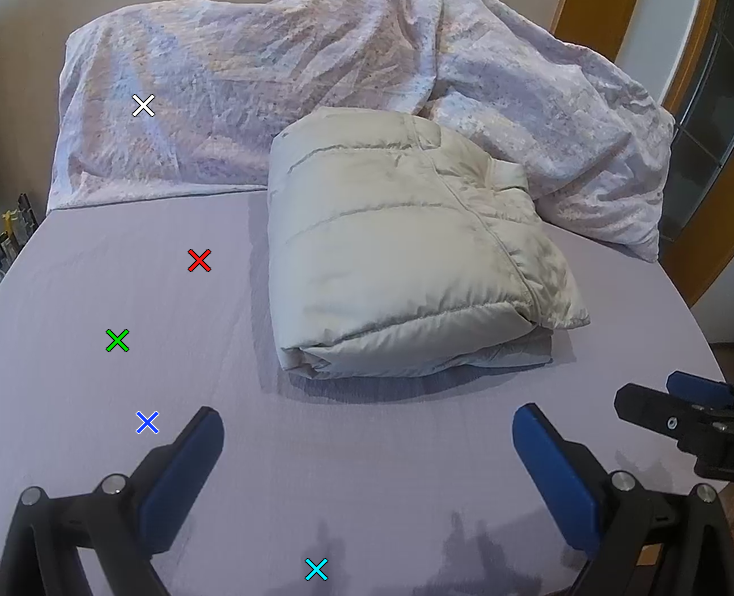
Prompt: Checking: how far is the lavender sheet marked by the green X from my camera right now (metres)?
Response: 0.261

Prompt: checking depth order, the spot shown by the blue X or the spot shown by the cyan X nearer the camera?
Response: spot shown by the cyan X

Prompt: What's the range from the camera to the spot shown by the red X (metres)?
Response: 0.346

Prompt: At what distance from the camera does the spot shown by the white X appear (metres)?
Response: 0.359

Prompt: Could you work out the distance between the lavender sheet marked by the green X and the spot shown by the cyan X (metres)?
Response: 0.256

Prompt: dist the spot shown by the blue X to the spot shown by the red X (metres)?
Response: 0.186

